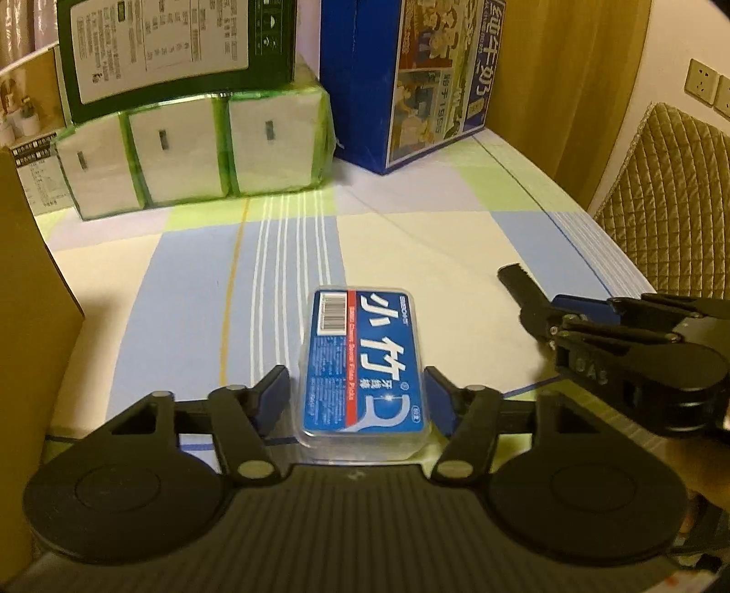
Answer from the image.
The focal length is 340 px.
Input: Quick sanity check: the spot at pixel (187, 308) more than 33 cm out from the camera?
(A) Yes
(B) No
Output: B
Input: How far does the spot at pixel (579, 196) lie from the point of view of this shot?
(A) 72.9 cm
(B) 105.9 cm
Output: A
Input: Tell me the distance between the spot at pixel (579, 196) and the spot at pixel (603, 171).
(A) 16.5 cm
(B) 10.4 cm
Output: B
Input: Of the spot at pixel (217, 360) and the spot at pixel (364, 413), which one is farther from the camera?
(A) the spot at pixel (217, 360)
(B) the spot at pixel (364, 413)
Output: A
